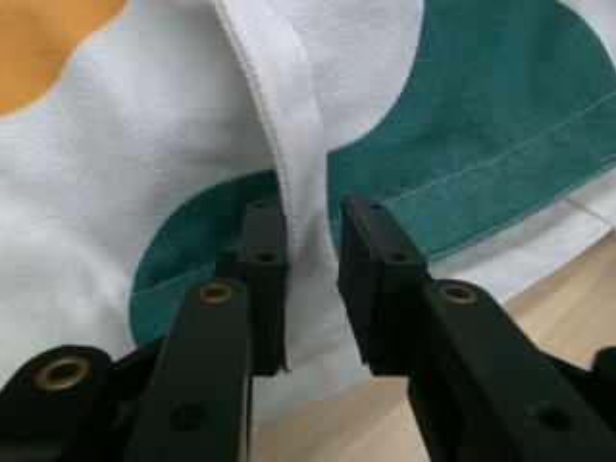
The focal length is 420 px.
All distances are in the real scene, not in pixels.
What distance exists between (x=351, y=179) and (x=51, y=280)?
0.089 metres

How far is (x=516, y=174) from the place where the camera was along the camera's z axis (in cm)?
17.0

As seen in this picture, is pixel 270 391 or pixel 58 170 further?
pixel 270 391

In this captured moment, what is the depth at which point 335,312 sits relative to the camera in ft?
0.396

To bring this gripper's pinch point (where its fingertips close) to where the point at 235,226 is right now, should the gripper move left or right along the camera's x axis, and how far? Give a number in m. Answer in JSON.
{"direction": "left", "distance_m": 0.024}

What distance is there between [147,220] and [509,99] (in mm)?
155

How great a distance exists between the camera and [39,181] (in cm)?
9.9

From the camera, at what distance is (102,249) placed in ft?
0.347

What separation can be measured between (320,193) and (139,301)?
0.056 meters

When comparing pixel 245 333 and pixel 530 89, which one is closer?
pixel 245 333

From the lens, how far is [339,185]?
0.432 ft

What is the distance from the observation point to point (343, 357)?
0.426 feet

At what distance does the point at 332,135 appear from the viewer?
13.1 centimetres

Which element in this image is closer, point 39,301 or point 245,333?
point 245,333

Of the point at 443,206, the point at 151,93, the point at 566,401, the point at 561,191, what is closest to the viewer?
the point at 566,401

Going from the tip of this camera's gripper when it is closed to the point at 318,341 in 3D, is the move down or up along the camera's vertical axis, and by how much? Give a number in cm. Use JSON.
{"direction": "down", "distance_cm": 3.0}

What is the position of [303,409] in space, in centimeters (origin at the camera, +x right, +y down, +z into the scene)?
(-0.2, 5.7, 13.4)

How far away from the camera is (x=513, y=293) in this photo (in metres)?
0.169

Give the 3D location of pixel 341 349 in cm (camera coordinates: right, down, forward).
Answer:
(1.0, 3.6, 12.8)

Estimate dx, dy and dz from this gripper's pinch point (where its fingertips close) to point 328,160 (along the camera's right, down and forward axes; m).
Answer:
(0.003, -0.024, 0.018)

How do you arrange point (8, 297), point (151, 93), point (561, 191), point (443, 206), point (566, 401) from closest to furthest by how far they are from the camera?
point (566, 401)
point (8, 297)
point (151, 93)
point (443, 206)
point (561, 191)

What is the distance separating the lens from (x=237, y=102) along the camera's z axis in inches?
4.83

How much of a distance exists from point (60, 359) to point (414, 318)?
6.1 centimetres

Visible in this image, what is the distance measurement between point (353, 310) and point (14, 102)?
9.5cm

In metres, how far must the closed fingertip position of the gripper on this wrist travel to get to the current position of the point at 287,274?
0.017

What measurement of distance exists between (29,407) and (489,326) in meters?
0.067

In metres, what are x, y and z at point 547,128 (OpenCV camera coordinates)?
(0.103, -0.044, 0.185)
